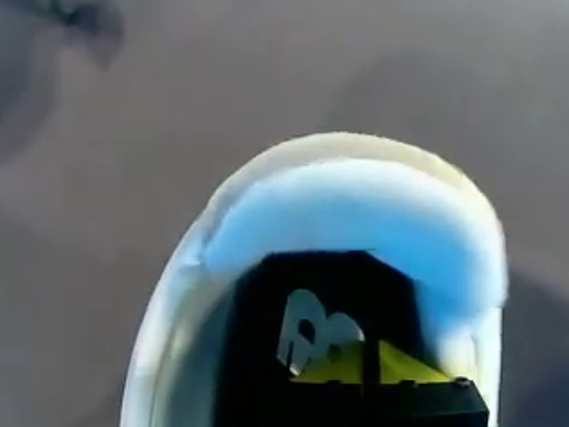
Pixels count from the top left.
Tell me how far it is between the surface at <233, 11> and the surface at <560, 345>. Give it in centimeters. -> roughly 26.0 centimeters
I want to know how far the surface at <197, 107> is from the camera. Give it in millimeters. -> roughly 176 millimeters
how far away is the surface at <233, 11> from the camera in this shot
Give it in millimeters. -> roughly 190 millimeters
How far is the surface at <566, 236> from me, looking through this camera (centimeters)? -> roughly 17.1 centimeters
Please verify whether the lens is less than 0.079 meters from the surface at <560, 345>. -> nope
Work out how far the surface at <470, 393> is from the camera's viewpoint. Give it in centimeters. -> roughly 6.8 centimeters
